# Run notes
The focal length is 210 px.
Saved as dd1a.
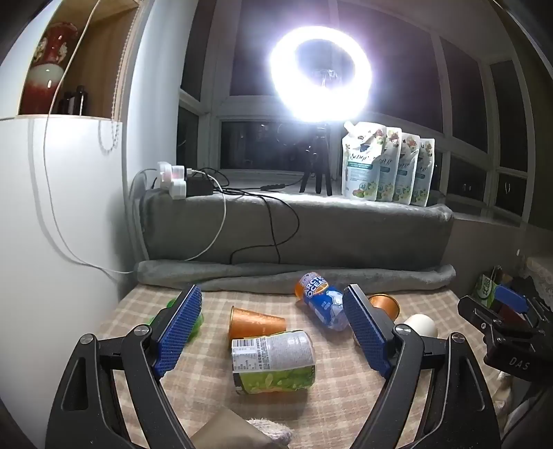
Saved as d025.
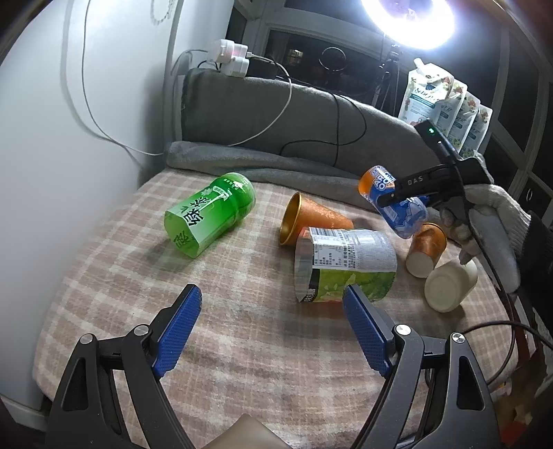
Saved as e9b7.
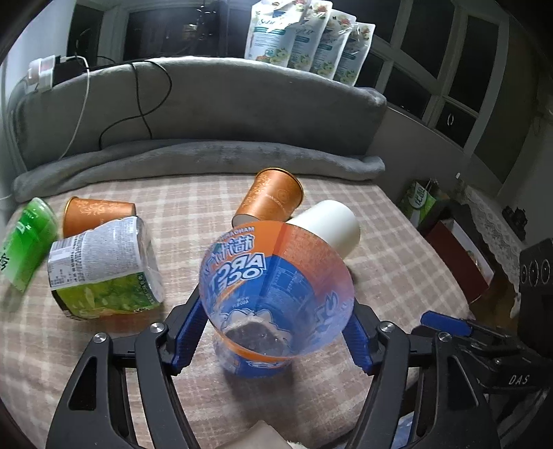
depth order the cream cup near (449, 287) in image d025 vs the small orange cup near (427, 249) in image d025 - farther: the small orange cup
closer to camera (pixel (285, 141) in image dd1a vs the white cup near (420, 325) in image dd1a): the white cup near (420, 325) in image dd1a
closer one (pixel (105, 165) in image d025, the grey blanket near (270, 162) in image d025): pixel (105, 165) in image d025
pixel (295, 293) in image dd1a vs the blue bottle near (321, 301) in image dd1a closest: the blue bottle near (321, 301) in image dd1a
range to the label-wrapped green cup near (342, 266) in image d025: 7.3 in
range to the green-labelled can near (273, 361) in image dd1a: 8.2 in
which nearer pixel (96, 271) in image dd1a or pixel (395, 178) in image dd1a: pixel (96, 271) in image dd1a
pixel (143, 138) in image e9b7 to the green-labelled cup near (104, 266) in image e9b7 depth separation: 7.2 in
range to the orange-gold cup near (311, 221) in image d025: 9.8 in
